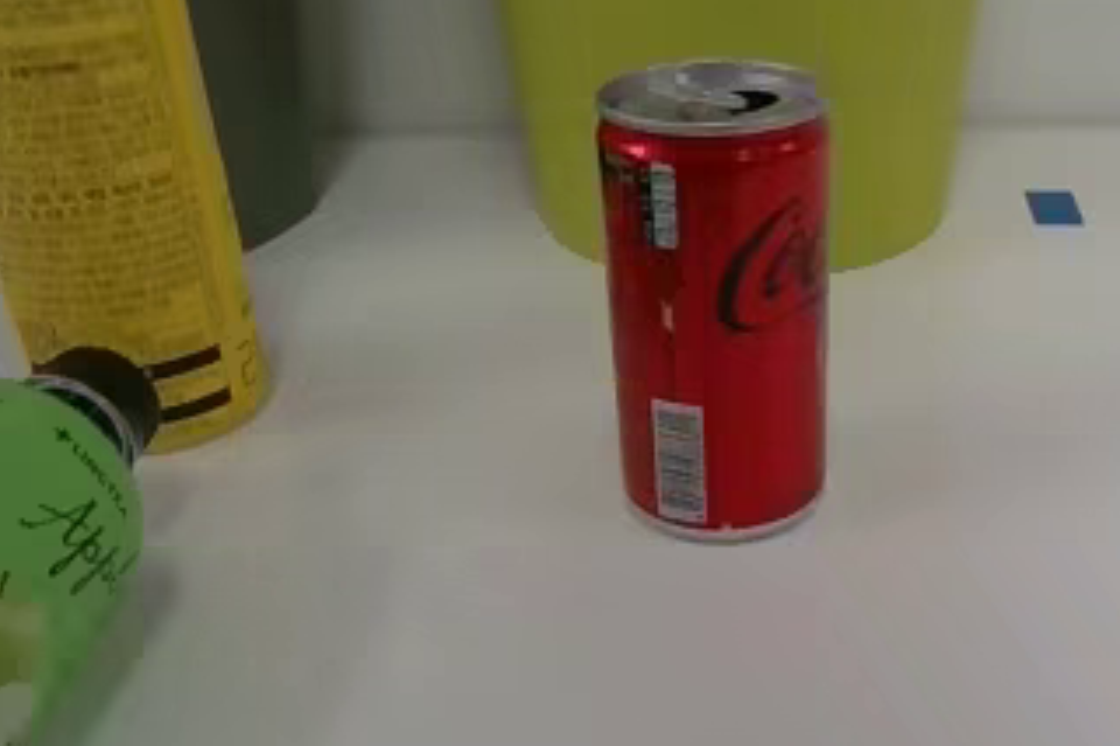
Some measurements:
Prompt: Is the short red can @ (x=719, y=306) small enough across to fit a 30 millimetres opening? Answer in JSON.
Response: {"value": false}

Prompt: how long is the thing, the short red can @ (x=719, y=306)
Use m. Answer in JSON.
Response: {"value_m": 0.111}

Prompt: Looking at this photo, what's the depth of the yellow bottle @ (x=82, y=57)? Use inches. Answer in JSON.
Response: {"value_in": 12.8}

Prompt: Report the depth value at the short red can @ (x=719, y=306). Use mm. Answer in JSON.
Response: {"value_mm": 303}

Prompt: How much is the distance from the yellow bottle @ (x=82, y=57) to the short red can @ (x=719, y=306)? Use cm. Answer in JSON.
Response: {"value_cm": 16.8}

